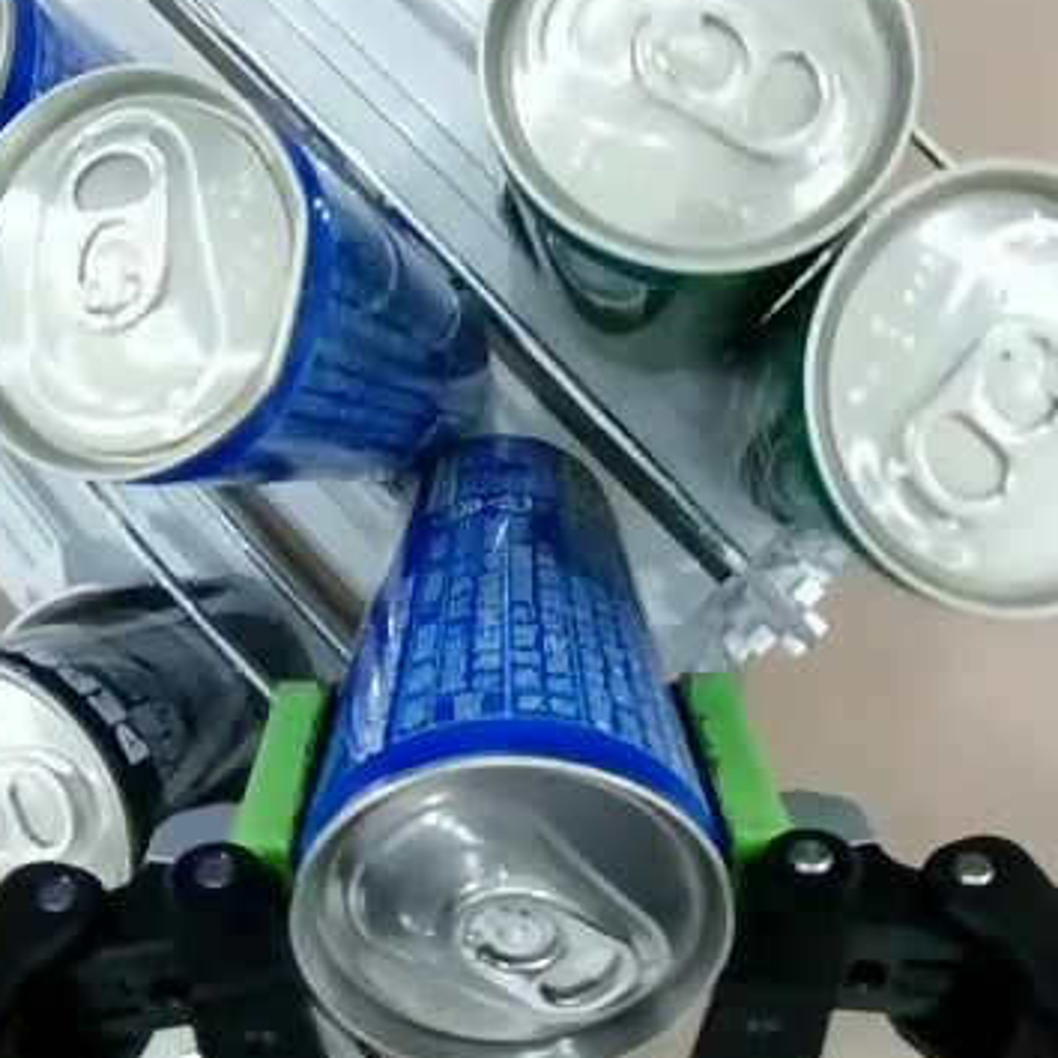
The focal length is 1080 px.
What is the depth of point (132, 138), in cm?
11.8
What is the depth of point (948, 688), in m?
0.247
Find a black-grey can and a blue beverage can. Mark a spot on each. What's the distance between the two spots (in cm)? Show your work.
Black-grey can: at (52, 742), depth ≈ 14.0 cm
Blue beverage can: at (180, 303), depth ≈ 11.8 cm
Gap in the image plane ≈ 6.7 cm
Depth gap = 14.0 − 11.8 = 2.2 cm
Distance = √(gap in the image plane² + depth gap²) = √(6.7² + 2.2²) = 7.1 cm
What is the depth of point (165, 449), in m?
0.118
